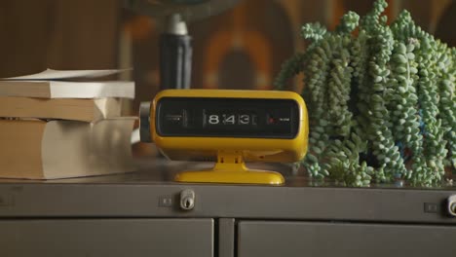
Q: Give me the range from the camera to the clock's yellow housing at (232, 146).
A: 119.2 cm
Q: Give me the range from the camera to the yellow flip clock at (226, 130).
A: 118.6 cm
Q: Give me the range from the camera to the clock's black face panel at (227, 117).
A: 118.3 cm
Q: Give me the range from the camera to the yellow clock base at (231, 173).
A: 120.9 cm
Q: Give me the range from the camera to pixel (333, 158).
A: 126.3 cm
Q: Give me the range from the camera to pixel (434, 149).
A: 125.3 cm
